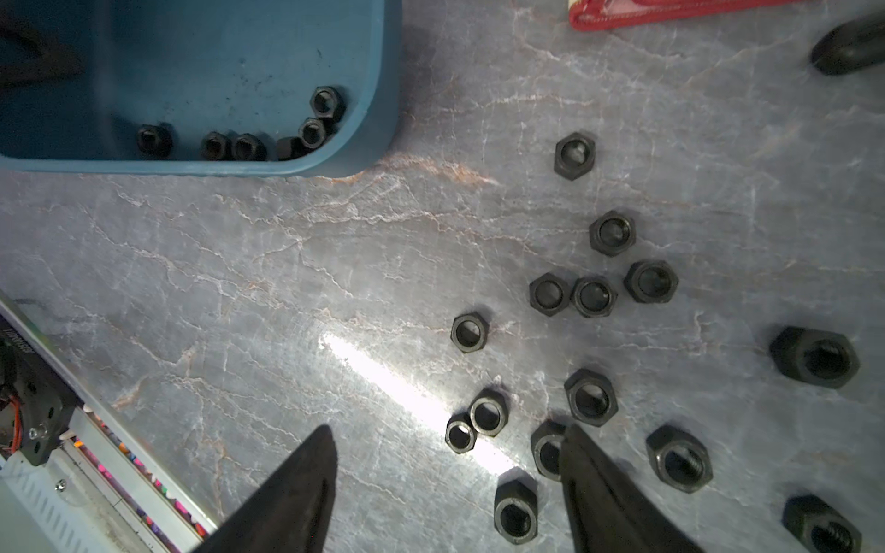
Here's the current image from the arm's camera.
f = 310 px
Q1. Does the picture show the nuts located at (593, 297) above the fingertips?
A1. Yes.

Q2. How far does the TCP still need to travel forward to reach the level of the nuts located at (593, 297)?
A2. Looks like 8.6 centimeters.

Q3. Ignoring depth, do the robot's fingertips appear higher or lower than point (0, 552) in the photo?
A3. The robot's fingertips are higher in the photo.

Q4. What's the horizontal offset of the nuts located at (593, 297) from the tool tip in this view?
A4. It comes to 8.2 centimeters to the right.

